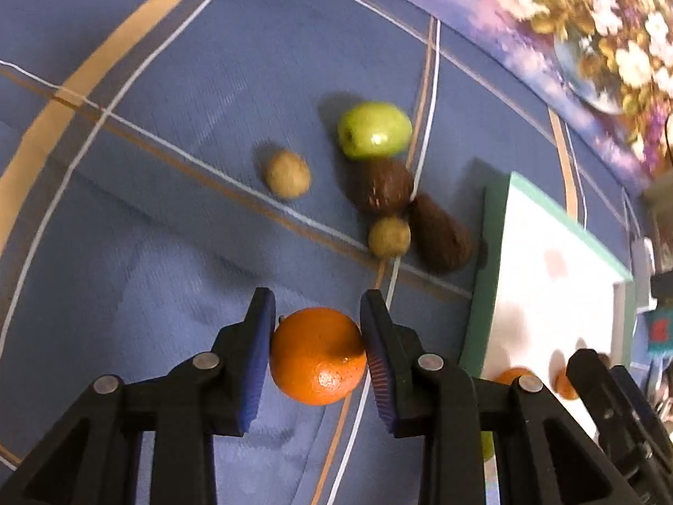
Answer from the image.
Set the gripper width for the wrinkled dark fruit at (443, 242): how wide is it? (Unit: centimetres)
3.1 cm
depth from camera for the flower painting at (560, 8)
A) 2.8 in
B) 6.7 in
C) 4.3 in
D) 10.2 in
D)
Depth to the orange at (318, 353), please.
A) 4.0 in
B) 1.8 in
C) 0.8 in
A)
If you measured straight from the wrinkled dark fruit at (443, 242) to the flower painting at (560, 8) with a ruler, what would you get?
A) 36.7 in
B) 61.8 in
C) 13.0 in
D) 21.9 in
C)
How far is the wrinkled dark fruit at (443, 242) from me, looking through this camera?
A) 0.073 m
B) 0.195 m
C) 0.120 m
B)
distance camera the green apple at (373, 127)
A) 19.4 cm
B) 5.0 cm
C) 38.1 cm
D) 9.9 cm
A)
